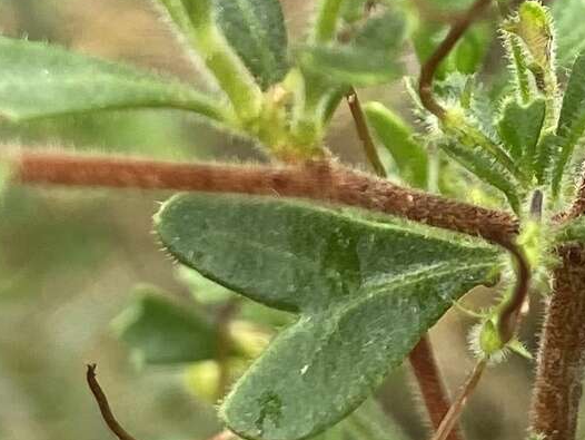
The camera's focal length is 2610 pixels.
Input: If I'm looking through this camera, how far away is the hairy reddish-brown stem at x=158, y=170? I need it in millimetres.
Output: 128mm
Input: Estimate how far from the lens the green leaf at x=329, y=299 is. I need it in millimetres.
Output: 143mm
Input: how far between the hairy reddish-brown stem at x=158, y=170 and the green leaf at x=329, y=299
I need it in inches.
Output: 0.7in
